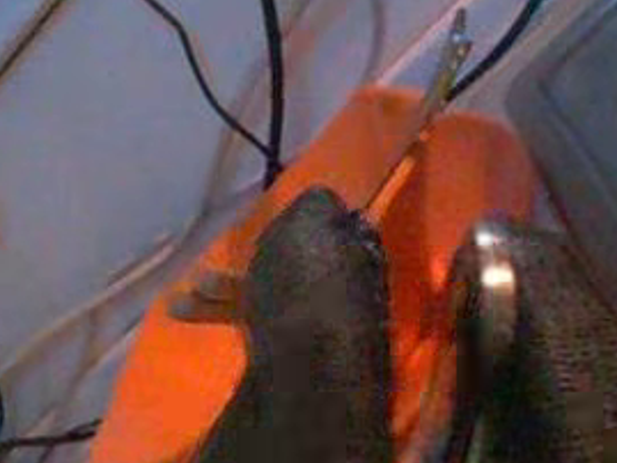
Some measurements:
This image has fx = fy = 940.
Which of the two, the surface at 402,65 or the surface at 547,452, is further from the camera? The surface at 402,65.
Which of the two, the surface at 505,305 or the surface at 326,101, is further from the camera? The surface at 326,101.
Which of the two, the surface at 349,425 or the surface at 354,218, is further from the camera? The surface at 354,218.
